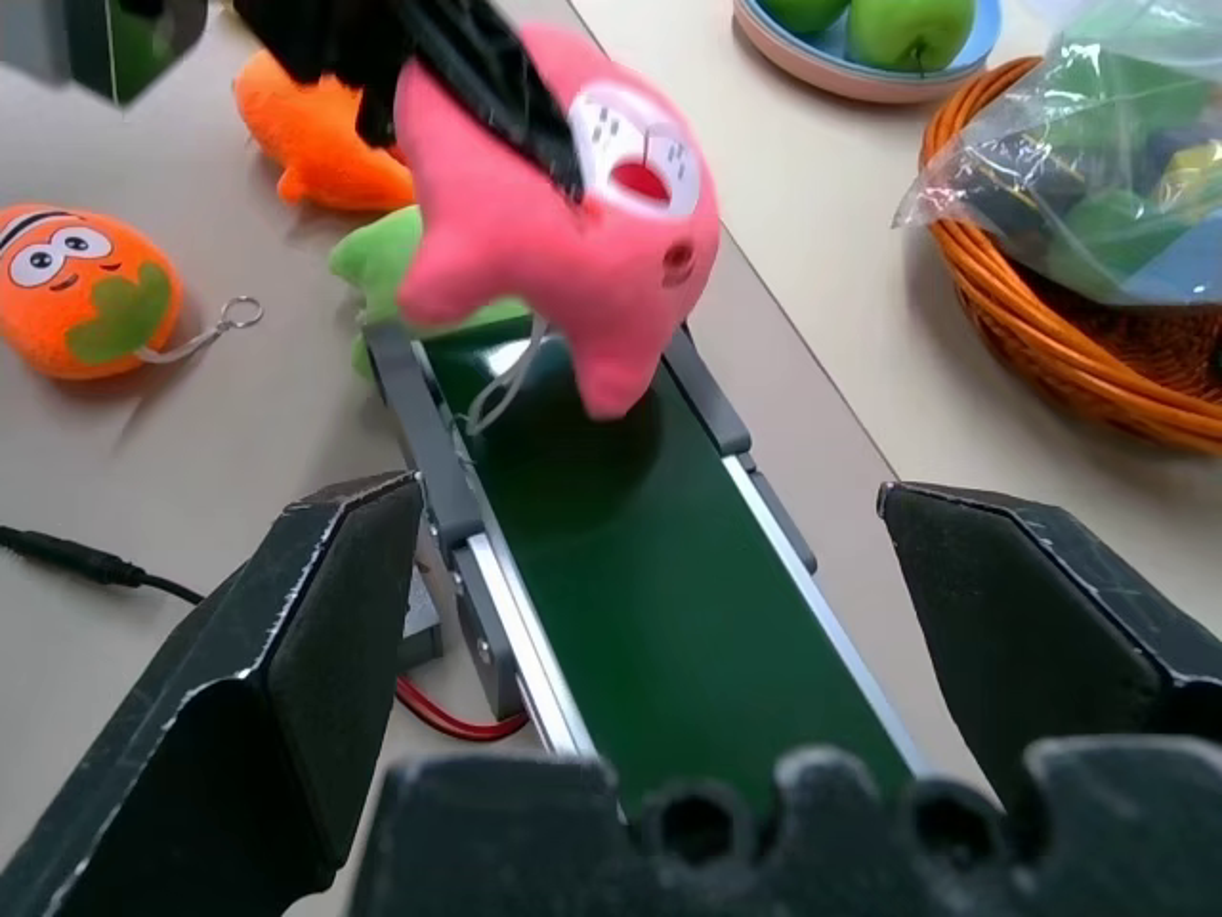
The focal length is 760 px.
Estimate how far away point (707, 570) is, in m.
0.232
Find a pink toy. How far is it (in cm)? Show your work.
Position in the image: (613, 266)
Opposite edges: (398, 127), (702, 286)
Size in pixels = √((702 - 398)² + (286 - 127)²) = 343 px
Actual size ≈ 9.2 cm
Depth = focal length · actual size / size in pixels = 760 · 9.2 / 343 = 20.4 cm
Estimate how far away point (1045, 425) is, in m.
0.358
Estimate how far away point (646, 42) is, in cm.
49.1
